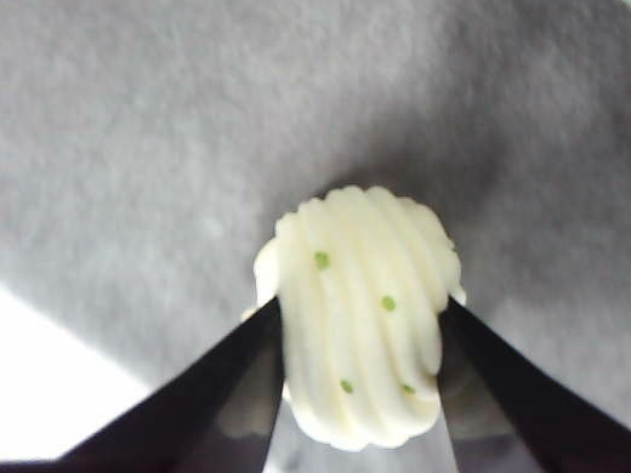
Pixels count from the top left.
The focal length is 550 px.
Is the swirled bun near x=359, y=309's width under 20 mm? Answer yes or no.
No
